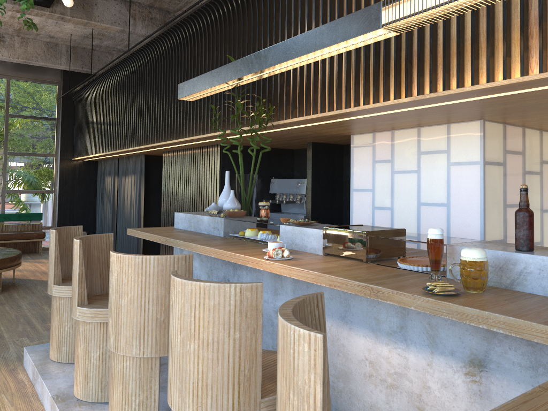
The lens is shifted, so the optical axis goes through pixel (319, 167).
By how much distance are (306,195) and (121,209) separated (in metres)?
5.11

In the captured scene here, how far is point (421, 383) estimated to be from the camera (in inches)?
88.7

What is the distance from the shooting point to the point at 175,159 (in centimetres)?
748

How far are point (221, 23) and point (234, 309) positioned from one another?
14.2 feet

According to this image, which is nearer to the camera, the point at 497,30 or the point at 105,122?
the point at 497,30

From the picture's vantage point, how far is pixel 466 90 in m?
2.77

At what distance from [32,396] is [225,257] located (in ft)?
5.68

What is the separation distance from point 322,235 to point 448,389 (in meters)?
1.07

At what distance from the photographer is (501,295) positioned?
5.94 ft

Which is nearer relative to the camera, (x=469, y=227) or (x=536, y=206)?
(x=469, y=227)

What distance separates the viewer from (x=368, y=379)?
2519 millimetres

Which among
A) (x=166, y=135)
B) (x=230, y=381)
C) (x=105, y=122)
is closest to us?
(x=230, y=381)

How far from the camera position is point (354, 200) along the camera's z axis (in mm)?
5025

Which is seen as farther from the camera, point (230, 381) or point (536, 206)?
point (536, 206)

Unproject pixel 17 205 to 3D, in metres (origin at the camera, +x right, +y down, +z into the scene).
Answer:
(-6.52, 0.83, 10.26)

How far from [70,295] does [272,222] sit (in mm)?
1589

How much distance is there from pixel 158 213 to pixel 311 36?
6732 mm

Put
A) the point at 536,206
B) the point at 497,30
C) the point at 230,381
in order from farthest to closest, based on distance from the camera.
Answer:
the point at 536,206 → the point at 497,30 → the point at 230,381

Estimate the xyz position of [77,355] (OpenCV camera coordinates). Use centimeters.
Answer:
(-149, 116, 293)

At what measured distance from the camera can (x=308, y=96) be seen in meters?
4.05

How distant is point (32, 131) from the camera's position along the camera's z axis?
1048 cm

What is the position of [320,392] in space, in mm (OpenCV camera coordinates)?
(3, 510, 1080)

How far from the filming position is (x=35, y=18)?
337 inches
